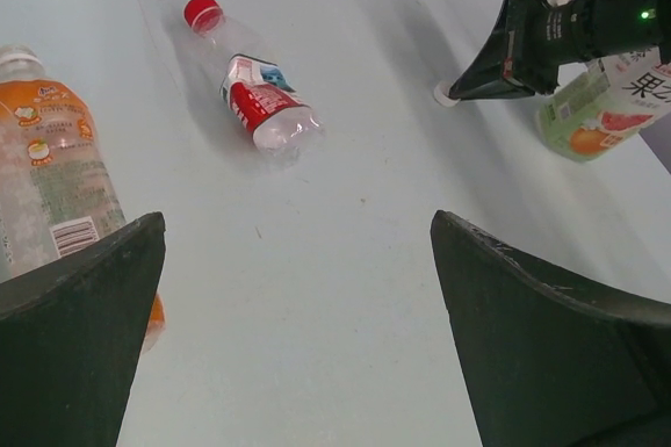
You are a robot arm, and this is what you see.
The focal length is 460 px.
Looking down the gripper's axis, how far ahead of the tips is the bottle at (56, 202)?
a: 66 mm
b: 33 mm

a

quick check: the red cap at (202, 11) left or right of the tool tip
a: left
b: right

a

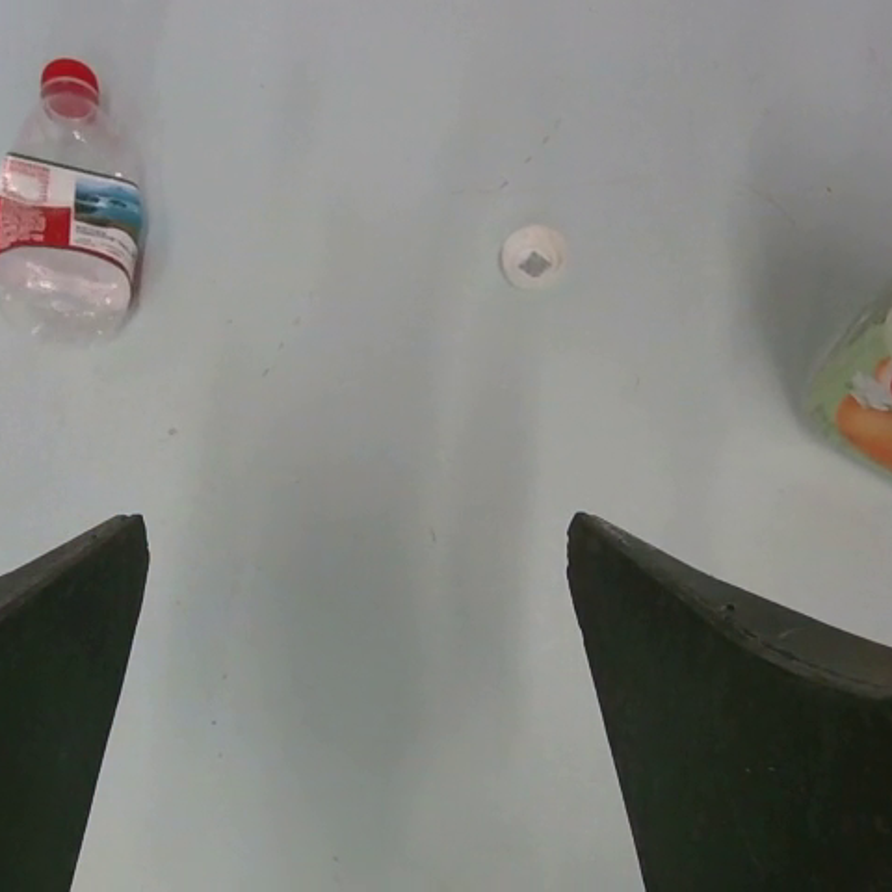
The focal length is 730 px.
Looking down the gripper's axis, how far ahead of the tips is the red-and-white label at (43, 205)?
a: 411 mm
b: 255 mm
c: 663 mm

b

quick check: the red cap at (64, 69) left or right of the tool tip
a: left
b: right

a

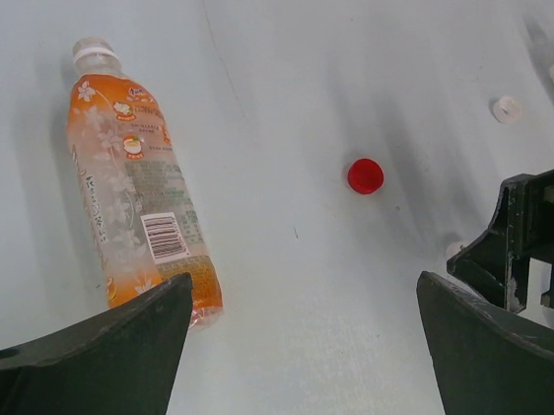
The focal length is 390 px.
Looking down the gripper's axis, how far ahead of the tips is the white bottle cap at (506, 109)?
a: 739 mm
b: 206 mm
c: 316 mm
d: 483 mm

c

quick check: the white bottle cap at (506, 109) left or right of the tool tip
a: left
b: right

b

